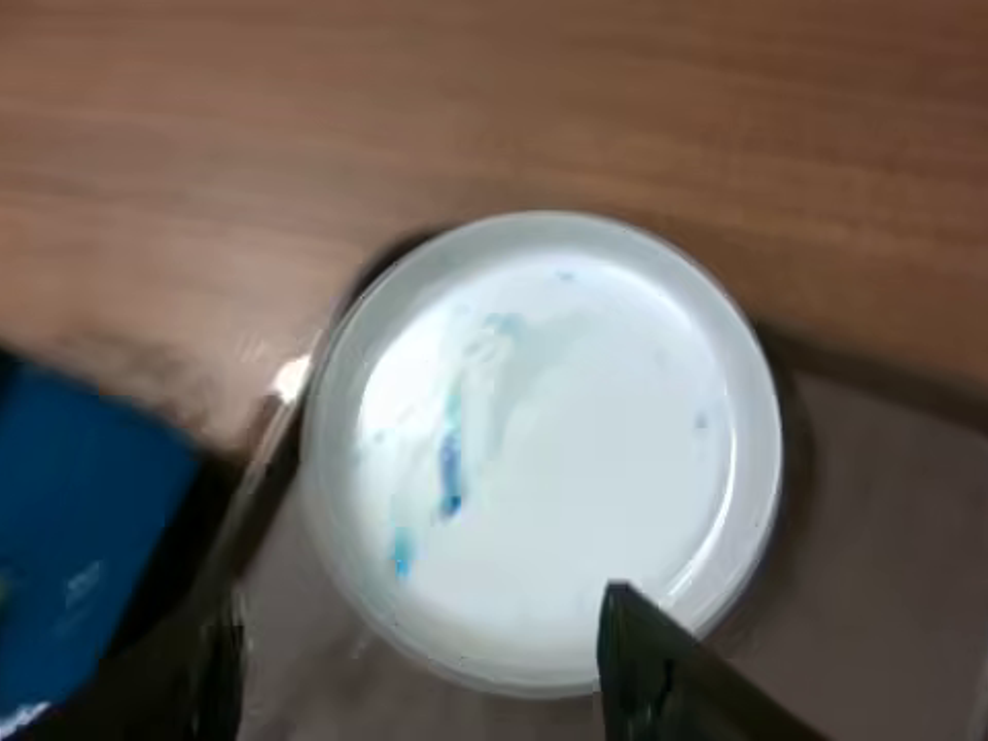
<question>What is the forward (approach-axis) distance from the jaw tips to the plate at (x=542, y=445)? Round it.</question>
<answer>About 0.18 m.</answer>
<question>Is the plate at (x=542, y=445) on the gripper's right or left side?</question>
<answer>Right.</answer>
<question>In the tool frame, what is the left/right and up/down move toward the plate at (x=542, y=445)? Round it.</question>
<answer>0.05 m to the right / 0.08 m down.</answer>
